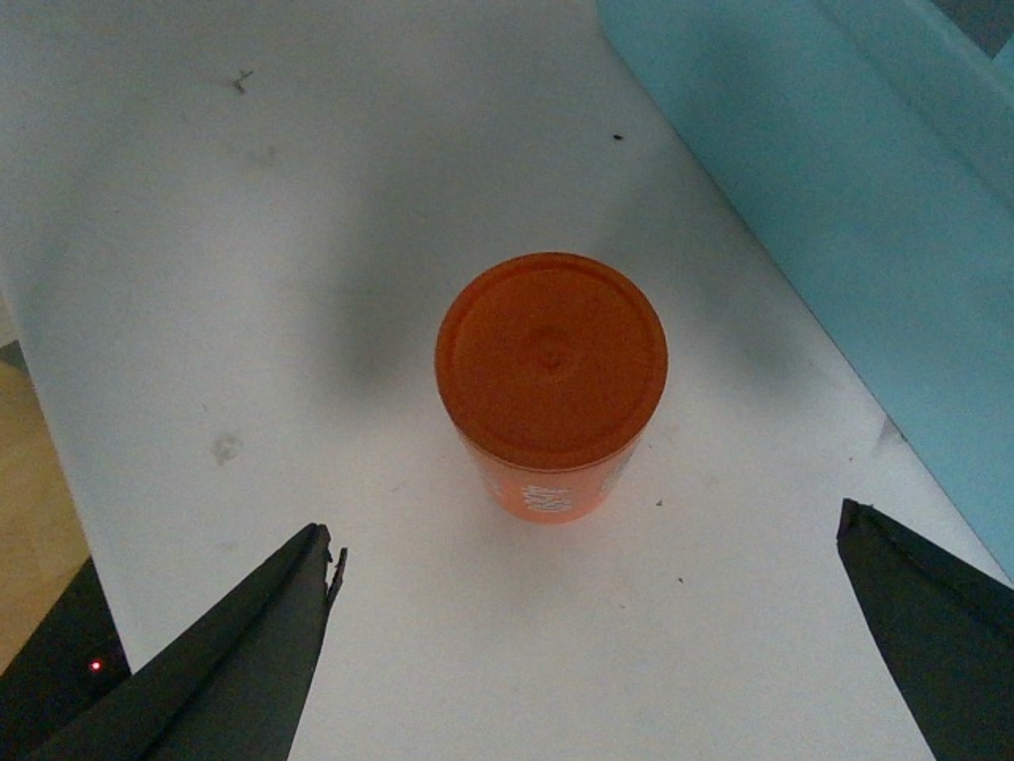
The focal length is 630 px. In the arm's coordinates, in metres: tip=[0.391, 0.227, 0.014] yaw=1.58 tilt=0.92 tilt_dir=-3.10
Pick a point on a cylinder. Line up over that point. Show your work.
Cylinder: at (552, 373)
Spot straight below the gripper: (546, 586)
Gap right in the picture ≈ -0.001 m
Gap up in the picture ≈ 0.031 m
Picture right, in the arm's axes = (cos(yaw), sin(yaw)) = (cos(1.58), sin(1.58)) = (-0.009, 1.000)
Picture up, in the arm's axes = (-sin(yaw), cos(yaw)) = (-1.000, -0.009)
Move = gap right × picture right + gap up × picture up = -0.001 × (-0.009, 1.000) + 0.031 × (-1.000, -0.009) = (-0.031, -0.001) m
Target = tip + move = (0.391, 0.227) + (-0.031, -0.001) = (0.360, 0.226) m
Distance to move = √((-0.031)² + (-0.001)²) = 0.031 m
Lined up already (within 0.02 m)? 0.031 ≥ 0.02, so no
